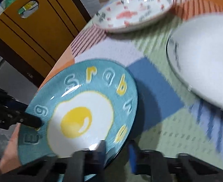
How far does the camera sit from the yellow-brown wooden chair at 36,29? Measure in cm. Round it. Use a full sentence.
The depth of the yellow-brown wooden chair at 36,29 is 52 centimeters.

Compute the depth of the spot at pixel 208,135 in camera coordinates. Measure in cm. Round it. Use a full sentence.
Measured from the camera, the spot at pixel 208,135 is 15 centimeters away.

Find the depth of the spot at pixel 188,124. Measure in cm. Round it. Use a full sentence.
Seen from the camera, the spot at pixel 188,124 lies at a depth of 16 centimeters.

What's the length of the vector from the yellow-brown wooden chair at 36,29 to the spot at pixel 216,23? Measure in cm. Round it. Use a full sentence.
The real-world distance between the yellow-brown wooden chair at 36,29 and the spot at pixel 216,23 is approximately 56 centimeters.

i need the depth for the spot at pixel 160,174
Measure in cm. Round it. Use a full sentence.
The camera sees the spot at pixel 160,174 at a depth of 7 centimeters.

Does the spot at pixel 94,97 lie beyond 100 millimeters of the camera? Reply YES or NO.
YES

